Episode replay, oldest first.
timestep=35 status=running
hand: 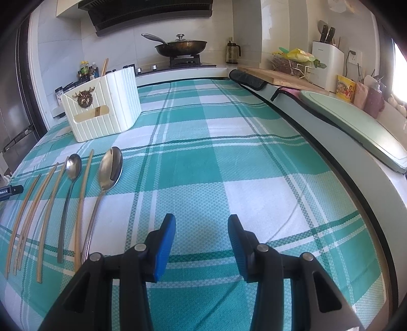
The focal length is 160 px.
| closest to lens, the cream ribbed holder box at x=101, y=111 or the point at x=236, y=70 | The cream ribbed holder box at x=101, y=111 |
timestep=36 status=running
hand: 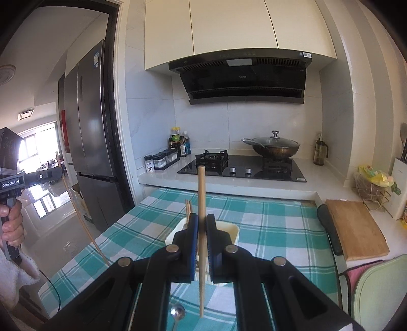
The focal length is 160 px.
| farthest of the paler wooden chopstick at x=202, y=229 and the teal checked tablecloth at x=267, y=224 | The teal checked tablecloth |
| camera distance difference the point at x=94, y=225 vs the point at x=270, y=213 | 107 cm |
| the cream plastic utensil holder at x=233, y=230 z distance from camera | 38 cm |
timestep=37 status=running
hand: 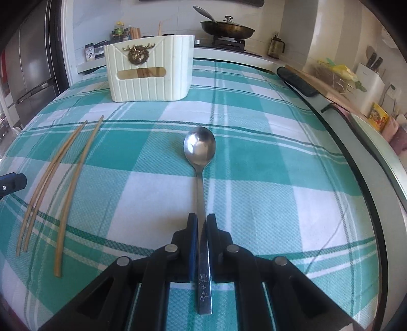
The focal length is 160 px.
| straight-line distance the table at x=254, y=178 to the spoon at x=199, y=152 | 6 cm |
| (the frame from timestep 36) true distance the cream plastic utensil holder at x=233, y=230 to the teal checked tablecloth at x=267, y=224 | 24 cm |
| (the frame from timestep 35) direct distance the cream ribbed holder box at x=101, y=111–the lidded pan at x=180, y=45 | 71 cm |
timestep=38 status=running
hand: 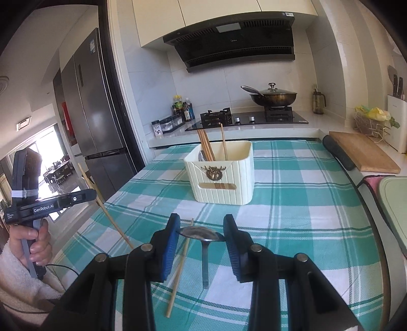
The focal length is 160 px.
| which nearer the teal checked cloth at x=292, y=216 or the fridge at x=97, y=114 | The teal checked cloth |
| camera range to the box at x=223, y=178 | 35 cm |
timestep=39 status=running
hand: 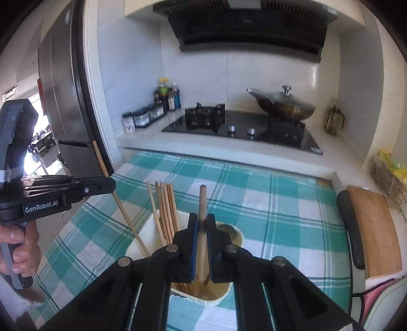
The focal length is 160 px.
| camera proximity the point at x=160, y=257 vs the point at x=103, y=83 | The point at x=160, y=257 |
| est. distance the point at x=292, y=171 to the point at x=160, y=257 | 57 cm |
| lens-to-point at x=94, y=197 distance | 48 cm |
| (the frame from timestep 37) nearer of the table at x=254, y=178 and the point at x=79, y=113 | The table at x=254, y=178 |
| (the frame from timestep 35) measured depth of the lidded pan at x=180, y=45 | 63 cm |
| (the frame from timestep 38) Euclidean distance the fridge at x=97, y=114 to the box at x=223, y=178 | 116 cm |
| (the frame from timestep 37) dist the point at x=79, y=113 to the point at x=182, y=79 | 23 cm |
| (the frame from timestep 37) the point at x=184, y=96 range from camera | 27 cm |
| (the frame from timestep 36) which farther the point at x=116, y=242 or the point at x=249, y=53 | The point at x=249, y=53 |
